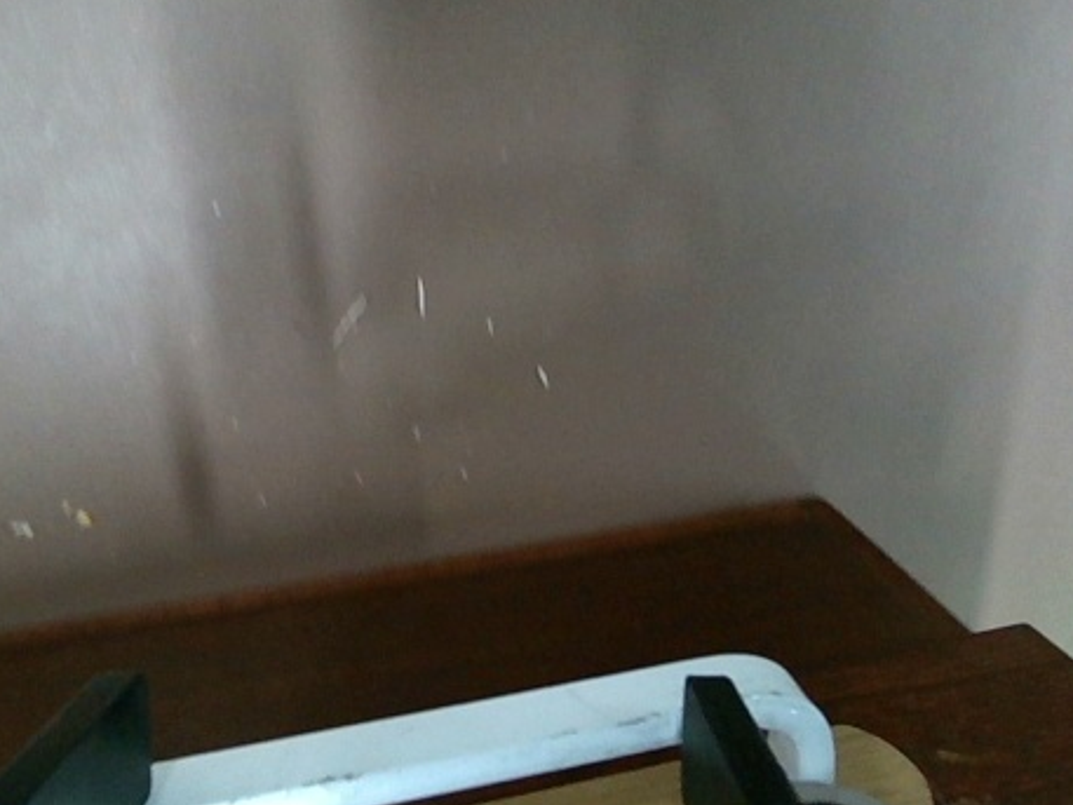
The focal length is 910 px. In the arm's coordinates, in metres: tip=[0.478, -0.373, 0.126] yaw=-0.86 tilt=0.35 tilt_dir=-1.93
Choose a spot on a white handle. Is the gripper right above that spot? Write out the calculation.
White handle: at (447, 754)
Going straight down, the gripper lands at: (366, 409)
Error right in the picture ≈ 0.005 m
Error up in the picture ≈ -0.014 m
Picture right, in the arm's axes = (cos(yaw), sin(yaw)) = (cos(-0.86), sin(-0.86)) = (0.652, -0.758)
Picture up, in the arm's axes = (-sin(yaw), cos(yaw)) = (0.758, 0.652)
Move = error right × picture right + error up × picture up = 0.005 × (0.652, -0.758) + (-0.014) × (0.758, 0.652) = (-0.007, -0.013) m
New position = tip + move = (0.478, -0.373) + (-0.007, -0.013) = (0.471, -0.386) m
Length of the move = √((-0.007)² + (-0.013)²) = 0.015 m
Lined up (within 0.02 m)? 0.015 < 0.02, so yes
